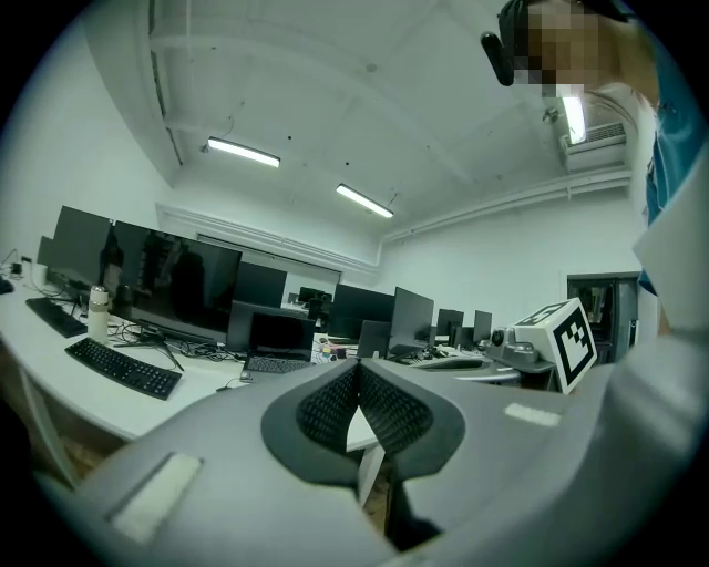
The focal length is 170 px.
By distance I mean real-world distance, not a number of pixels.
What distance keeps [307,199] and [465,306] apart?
375.4cm

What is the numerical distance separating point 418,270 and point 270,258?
315.2 cm

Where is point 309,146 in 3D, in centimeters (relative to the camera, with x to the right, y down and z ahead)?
(-75.7, -217.6, 224.9)

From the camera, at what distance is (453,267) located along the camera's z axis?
8.747 feet

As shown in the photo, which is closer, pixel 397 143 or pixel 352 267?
pixel 397 143

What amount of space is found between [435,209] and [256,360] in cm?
370.1

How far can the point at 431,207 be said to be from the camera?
10.453 feet

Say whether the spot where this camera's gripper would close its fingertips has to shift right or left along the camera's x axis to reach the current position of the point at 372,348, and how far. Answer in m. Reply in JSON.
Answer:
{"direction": "right", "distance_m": 0.100}

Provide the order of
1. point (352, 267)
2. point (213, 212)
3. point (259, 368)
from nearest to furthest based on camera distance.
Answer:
point (259, 368)
point (213, 212)
point (352, 267)

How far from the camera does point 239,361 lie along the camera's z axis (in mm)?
597

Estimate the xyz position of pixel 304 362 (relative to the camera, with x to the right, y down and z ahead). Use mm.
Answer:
(-254, 406, 749)

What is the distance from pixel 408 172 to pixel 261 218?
288.8 cm

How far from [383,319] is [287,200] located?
10.734 feet

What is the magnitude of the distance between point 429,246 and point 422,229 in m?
0.387

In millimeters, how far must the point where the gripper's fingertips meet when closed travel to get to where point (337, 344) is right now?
1157

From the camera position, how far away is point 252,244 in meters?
3.051

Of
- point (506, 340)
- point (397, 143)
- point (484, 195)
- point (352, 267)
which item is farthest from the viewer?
point (352, 267)

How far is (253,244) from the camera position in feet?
10.004

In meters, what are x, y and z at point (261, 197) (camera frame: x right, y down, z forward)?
(-1.940, -1.702, 2.982)

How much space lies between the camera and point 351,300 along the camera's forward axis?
3.802ft

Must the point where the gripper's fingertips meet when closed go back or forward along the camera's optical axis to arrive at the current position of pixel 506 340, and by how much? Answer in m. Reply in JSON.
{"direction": "forward", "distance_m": 0.027}

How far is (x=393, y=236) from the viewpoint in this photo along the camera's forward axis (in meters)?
3.929

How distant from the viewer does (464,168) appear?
81.83 inches

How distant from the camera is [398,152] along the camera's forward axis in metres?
2.159

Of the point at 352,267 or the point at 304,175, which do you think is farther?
the point at 352,267

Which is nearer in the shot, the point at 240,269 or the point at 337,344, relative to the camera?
the point at 240,269

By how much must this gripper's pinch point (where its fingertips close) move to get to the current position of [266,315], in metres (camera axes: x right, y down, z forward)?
(-0.431, 0.113, 0.616)
